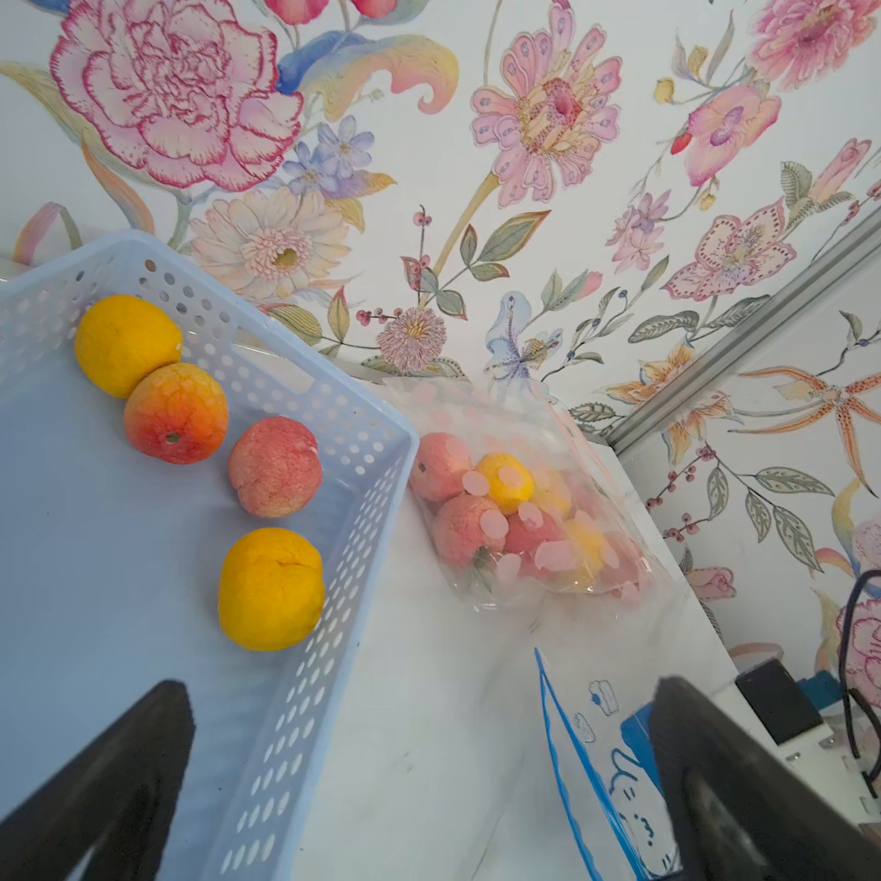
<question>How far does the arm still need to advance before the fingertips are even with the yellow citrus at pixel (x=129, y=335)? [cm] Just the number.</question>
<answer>25.0</answer>
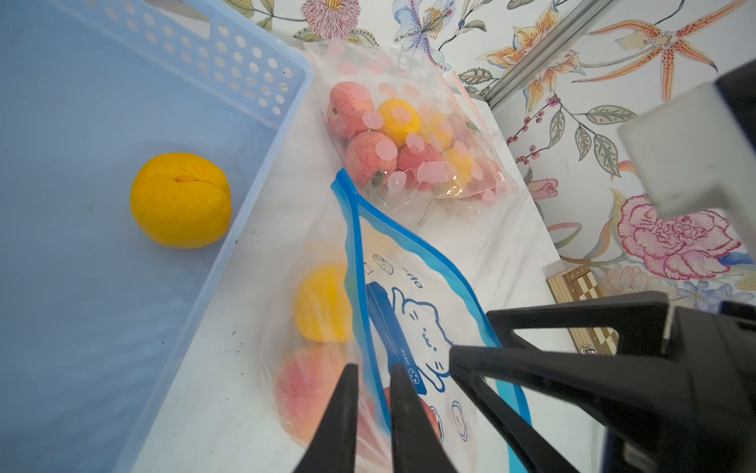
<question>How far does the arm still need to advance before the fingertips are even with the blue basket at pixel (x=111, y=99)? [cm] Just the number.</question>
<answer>18.8</answer>
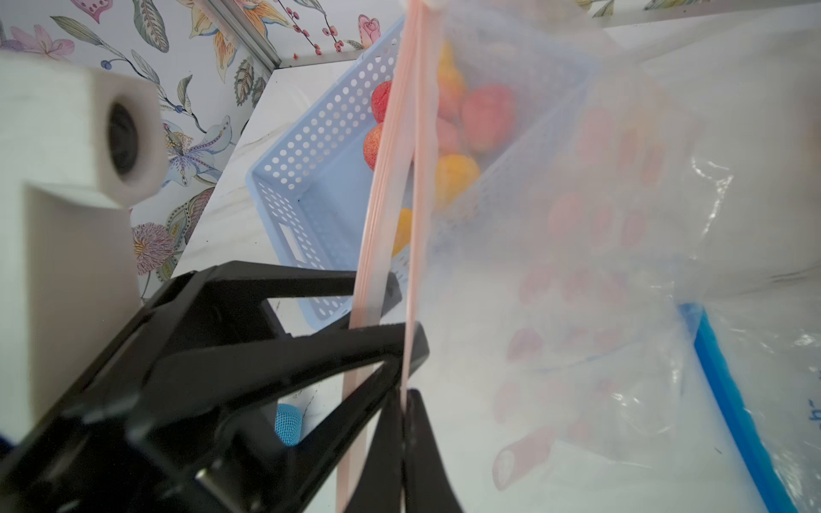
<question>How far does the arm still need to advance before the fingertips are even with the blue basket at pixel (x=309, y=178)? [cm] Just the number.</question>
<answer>36.6</answer>
